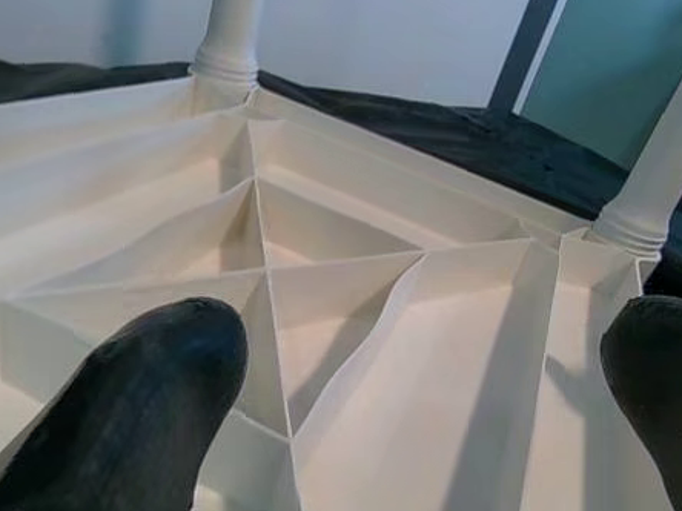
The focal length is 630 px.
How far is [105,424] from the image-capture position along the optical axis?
65 mm

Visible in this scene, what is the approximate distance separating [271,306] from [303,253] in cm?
10.8

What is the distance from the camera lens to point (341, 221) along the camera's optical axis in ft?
1.074

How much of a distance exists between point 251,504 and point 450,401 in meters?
0.095

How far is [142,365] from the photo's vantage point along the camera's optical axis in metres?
0.074

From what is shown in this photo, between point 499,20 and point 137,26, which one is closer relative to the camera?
point 137,26

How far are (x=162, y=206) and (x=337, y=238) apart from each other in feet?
0.299

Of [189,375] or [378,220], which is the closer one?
[189,375]

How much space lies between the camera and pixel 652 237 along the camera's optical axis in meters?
0.388

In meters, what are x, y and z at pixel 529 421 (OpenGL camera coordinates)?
(0.065, -0.058, -0.214)

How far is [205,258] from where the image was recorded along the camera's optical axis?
0.297 metres

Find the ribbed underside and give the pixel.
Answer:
(384, 280)

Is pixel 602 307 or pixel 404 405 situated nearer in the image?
pixel 404 405

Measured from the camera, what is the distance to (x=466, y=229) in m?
0.413

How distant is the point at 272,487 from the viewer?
0.545 ft

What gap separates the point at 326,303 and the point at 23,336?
4.46 inches

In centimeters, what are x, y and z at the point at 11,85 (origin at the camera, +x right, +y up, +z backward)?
(-22.7, 11.7, -45.5)

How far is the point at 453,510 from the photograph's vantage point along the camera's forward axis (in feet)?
0.604
